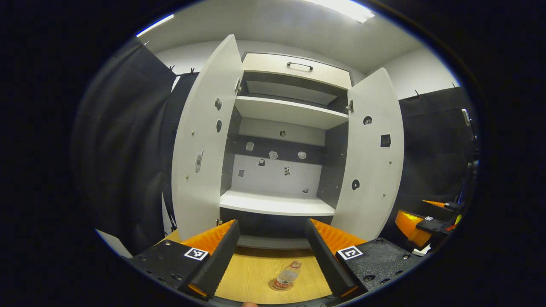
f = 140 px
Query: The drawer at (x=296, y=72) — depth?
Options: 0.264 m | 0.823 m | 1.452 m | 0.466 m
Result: 0.466 m
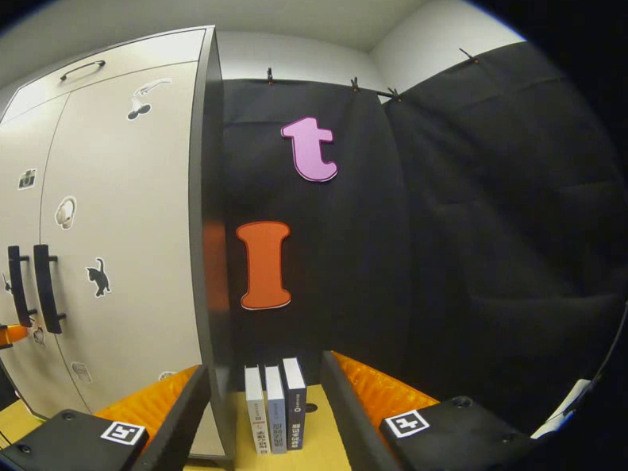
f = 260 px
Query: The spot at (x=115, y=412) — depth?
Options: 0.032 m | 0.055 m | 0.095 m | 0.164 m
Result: 0.055 m
